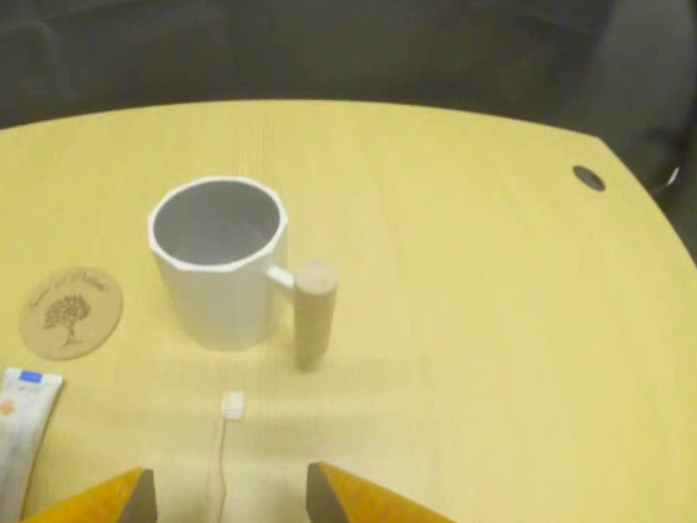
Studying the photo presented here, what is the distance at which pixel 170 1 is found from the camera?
0.441 meters

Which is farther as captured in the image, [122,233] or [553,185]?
[553,185]

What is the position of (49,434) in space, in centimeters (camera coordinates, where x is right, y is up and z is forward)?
(-20.6, -14.4, 20.3)

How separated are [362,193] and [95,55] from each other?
507mm

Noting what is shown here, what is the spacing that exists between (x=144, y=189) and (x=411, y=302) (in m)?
0.304

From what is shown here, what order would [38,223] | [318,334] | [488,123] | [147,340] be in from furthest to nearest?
[488,123], [38,223], [147,340], [318,334]

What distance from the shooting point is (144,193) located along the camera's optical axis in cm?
38.3

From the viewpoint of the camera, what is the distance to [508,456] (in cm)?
24.8

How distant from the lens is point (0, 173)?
1.279 ft

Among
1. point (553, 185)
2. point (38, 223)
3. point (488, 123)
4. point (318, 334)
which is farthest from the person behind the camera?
point (488, 123)

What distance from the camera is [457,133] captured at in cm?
53.8

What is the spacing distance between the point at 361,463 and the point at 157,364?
0.168 meters

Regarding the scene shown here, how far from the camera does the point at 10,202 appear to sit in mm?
353

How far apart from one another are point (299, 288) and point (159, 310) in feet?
0.514

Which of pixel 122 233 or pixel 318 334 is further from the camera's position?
pixel 122 233

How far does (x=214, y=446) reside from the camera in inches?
8.95

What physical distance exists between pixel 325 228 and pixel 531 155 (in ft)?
1.180

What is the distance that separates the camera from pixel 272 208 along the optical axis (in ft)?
0.783

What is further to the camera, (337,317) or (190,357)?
(337,317)

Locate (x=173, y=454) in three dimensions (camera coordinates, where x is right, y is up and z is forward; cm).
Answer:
(-10.8, -14.6, 21.7)

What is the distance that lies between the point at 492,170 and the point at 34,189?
57.3 cm

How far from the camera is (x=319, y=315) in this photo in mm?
218

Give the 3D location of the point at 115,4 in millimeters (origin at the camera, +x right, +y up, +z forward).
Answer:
(-307, 465, 418)
